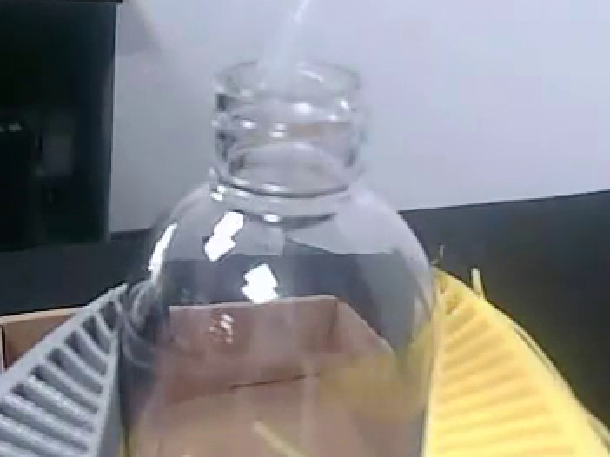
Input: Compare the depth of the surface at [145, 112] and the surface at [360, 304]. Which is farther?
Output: the surface at [145, 112]
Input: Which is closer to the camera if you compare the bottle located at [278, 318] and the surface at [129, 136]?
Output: the bottle located at [278, 318]
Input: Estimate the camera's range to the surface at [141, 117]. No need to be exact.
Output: 1.56 m
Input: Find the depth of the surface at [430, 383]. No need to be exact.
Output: 0.11 m
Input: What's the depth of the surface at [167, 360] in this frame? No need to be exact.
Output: 0.10 m
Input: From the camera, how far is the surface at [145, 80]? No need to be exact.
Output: 1.54 m
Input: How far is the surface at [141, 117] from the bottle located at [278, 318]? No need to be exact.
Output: 1.51 m
